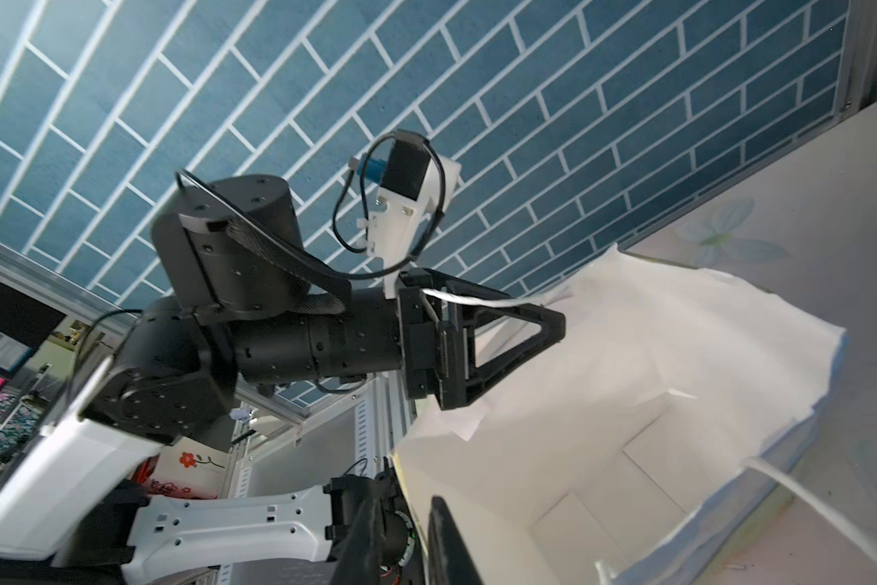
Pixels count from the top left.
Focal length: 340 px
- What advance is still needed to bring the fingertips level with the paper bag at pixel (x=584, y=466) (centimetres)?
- Approximately 20.2 centimetres.
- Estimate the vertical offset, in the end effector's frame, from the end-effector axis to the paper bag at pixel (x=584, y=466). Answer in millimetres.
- It's 212 millimetres down in the gripper's frame.
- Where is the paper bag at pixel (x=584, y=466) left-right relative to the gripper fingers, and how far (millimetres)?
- Roughly 202 millimetres right.
